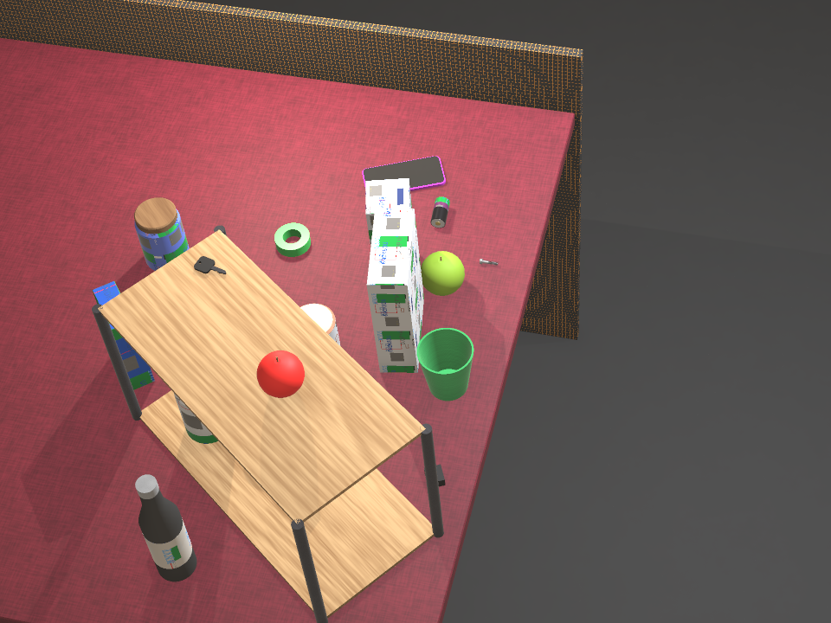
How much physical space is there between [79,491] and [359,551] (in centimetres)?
45.9

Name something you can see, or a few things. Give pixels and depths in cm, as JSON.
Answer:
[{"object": "battery", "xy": [440, 212], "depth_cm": 278.5}, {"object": "phone", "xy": [410, 169], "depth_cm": 287.5}]

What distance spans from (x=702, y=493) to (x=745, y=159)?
911mm

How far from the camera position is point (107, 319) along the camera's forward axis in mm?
2364

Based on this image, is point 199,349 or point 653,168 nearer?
point 199,349

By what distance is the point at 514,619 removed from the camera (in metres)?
3.098

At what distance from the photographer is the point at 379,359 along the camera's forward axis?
259.2 centimetres

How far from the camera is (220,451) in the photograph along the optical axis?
254.3 cm

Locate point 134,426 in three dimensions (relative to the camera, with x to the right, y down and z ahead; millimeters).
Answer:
(-449, 183, 2592)

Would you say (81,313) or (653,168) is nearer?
(81,313)

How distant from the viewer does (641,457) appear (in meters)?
3.298

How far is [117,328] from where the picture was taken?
2.352 meters

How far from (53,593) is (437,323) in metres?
0.747

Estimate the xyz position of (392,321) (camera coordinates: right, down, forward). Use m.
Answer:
(-0.035, 0.015, 2.509)

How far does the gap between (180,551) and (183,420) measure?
0.806 feet

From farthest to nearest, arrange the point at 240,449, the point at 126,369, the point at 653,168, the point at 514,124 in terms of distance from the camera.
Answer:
the point at 653,168 > the point at 514,124 > the point at 126,369 > the point at 240,449

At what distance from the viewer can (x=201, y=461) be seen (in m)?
2.534

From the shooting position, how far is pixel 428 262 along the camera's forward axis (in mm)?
2670
